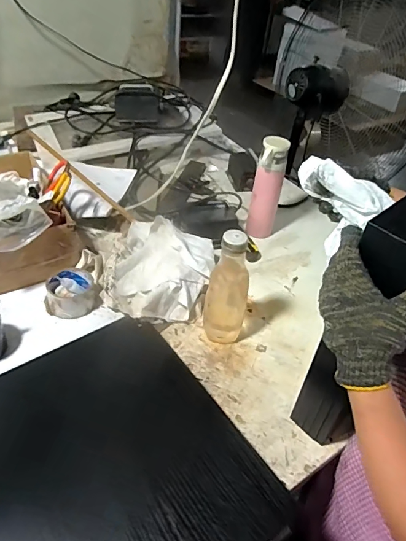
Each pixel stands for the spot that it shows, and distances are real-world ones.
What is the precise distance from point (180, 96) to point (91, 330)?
0.951 m

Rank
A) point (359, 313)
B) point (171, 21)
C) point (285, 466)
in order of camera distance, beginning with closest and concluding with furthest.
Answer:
point (359, 313) < point (285, 466) < point (171, 21)

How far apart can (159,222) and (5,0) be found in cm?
91.7

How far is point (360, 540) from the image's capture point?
0.597 m

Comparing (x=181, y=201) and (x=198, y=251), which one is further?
(x=181, y=201)

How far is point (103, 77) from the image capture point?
59.89 inches

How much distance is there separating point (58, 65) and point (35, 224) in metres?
0.956

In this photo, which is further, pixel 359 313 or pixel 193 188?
pixel 193 188

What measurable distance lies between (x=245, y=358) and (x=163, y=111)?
0.880 metres

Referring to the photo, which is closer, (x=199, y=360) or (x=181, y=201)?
(x=199, y=360)

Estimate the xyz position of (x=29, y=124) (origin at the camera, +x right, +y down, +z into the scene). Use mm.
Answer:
(-534, -452, 1253)

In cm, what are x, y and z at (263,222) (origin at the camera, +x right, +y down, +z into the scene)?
(15.6, -12.3, 103.2)

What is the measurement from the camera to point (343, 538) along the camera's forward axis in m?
0.633

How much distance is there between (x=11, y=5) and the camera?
122.0 cm

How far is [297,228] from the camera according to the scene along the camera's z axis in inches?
43.09

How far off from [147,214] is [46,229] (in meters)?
0.293

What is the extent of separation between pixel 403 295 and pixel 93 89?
1458 millimetres

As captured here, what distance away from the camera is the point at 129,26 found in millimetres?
1475

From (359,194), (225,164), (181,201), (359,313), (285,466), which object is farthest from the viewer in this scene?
(225,164)

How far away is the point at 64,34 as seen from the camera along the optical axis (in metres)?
1.421

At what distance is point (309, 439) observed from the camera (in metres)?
0.633

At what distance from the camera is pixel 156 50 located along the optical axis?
158.1 centimetres

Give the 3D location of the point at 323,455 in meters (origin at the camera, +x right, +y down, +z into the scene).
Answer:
(0.182, 0.278, 0.614)
